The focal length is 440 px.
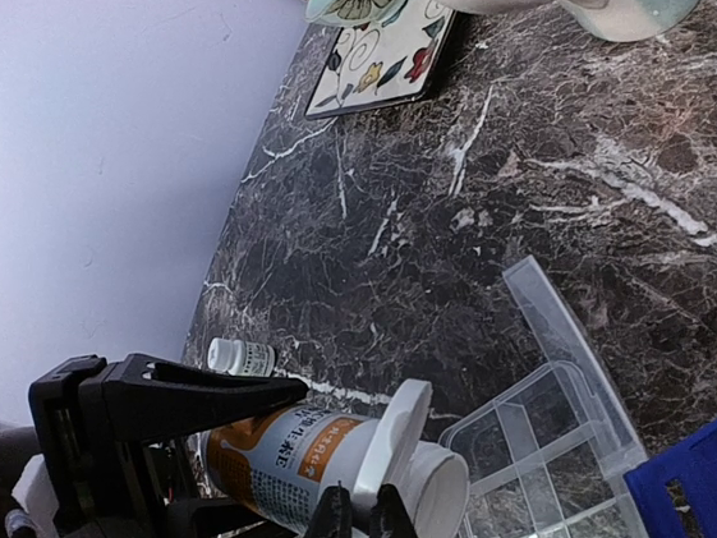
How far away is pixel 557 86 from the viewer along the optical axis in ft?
0.61

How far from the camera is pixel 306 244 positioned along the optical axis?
36.6cm

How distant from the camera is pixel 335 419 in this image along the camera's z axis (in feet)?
0.47

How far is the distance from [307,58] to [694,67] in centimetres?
53.7

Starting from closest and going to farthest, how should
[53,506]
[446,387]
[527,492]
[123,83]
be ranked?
[53,506] < [527,492] < [446,387] < [123,83]

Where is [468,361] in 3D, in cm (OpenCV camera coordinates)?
(4.9, 4.1, 18.7)

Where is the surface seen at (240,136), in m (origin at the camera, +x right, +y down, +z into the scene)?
(-0.191, -0.217, 0.675)

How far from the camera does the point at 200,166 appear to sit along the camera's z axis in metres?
0.65

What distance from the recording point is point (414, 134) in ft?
0.92

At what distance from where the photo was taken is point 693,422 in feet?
0.33

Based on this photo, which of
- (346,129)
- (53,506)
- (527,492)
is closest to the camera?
(53,506)

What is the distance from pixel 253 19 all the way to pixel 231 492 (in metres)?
0.72

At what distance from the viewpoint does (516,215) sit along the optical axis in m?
0.19

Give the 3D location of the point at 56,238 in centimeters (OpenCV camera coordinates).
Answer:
(-45.8, -5.0, 55.7)

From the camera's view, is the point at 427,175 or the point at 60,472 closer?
the point at 60,472

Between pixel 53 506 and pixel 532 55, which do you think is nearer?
pixel 53 506

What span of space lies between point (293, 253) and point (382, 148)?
0.421 feet

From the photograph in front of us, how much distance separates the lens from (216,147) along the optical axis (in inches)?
25.97

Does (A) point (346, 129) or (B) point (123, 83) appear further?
(B) point (123, 83)

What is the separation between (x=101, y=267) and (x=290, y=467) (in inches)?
23.69

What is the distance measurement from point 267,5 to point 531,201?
675 mm

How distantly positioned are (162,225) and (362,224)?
0.46 m

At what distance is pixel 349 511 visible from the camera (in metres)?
0.08
